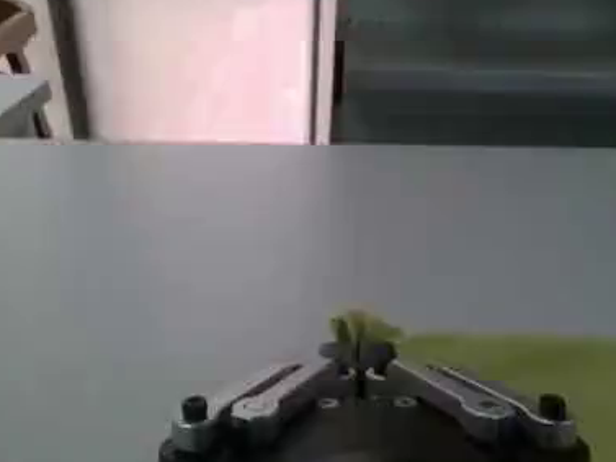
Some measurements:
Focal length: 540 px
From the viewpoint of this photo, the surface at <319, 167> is 0.44 m away.
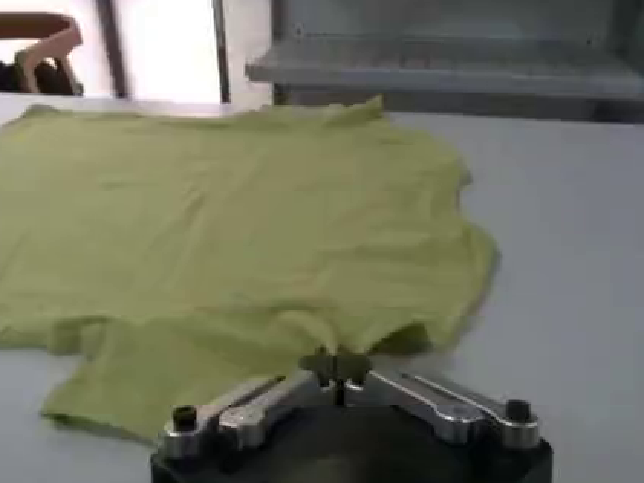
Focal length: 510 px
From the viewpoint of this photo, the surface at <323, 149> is 0.53 m away.
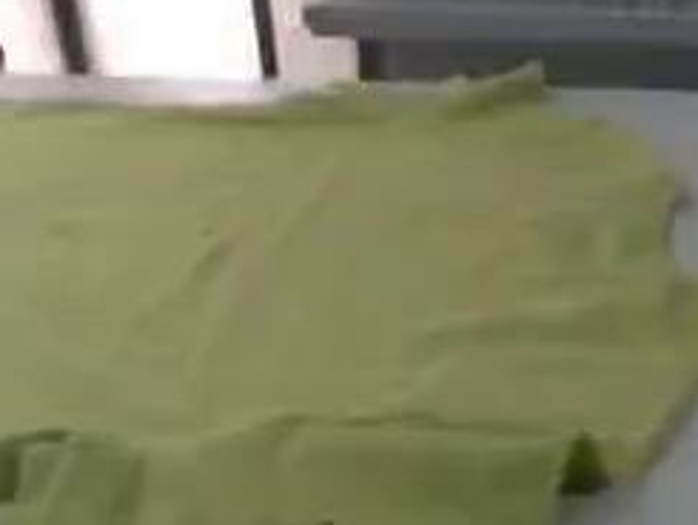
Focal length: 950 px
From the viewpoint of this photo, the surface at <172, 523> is 0.29 m away.
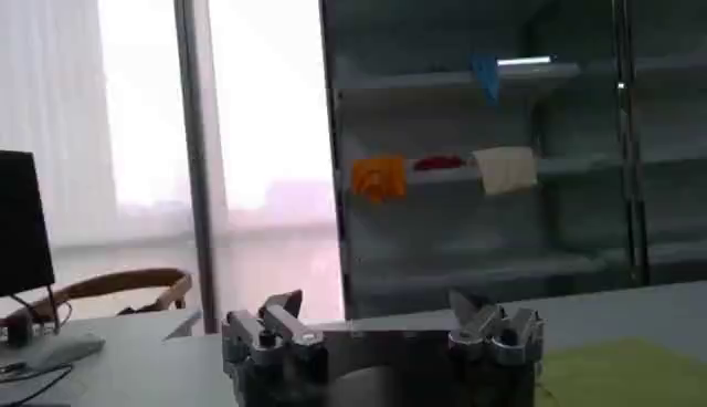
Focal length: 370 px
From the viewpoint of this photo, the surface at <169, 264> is 1.82 m away.
